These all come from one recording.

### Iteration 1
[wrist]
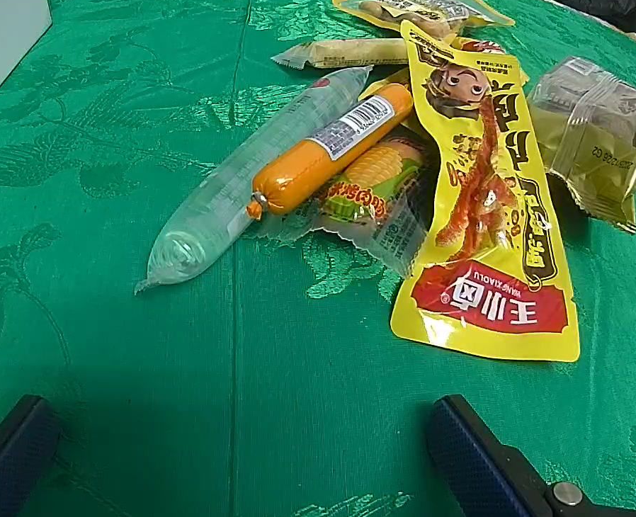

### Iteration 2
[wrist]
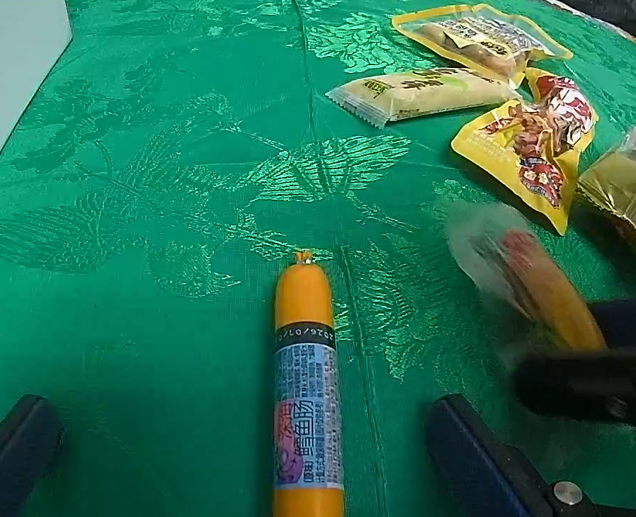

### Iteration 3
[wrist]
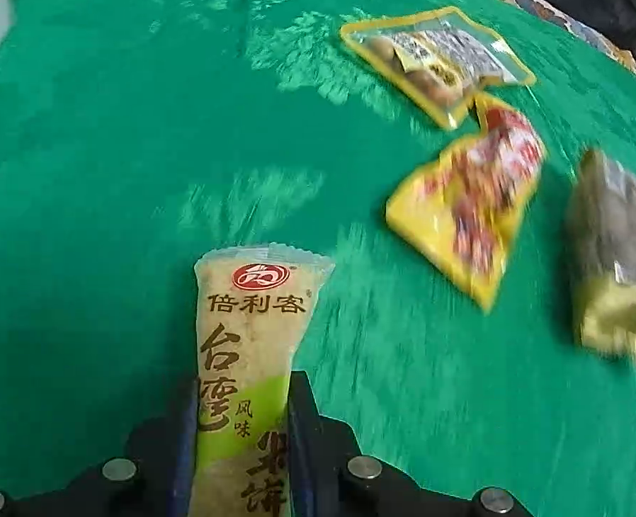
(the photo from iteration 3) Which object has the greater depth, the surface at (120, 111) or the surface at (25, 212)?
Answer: The surface at (120, 111).
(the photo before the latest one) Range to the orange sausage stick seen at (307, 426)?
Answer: 9.9 cm.
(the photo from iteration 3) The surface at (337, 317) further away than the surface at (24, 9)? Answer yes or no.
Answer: No.
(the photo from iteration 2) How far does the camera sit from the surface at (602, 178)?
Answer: 16.8 cm.
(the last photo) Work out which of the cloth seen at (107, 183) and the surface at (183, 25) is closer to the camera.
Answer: The cloth seen at (107, 183).
